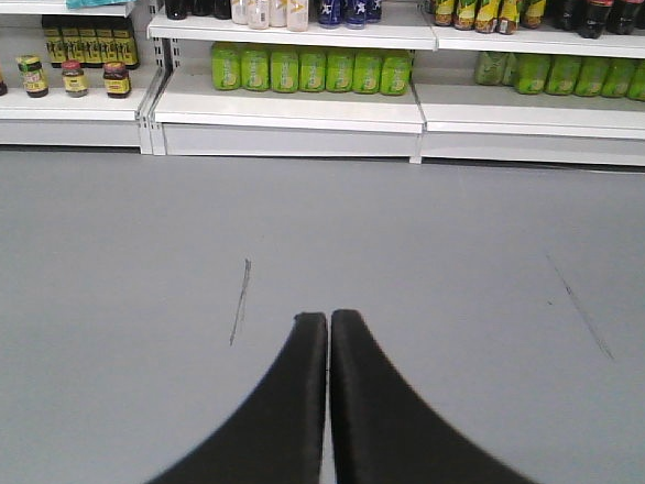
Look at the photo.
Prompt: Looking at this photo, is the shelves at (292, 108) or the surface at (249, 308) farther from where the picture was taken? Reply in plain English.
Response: That's the shelves at (292, 108).

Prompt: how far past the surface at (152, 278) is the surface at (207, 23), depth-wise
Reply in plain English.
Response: It's 29 centimeters deeper.

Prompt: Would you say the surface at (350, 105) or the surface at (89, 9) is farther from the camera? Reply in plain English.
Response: The surface at (350, 105) is further.

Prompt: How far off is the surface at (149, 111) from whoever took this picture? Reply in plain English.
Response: Roughly 181 centimeters from the viewpoint.

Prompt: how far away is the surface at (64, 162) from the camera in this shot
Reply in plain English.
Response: I'd estimate 182 centimeters.

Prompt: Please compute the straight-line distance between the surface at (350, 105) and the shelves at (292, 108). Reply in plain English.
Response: Approximately 21 centimeters.

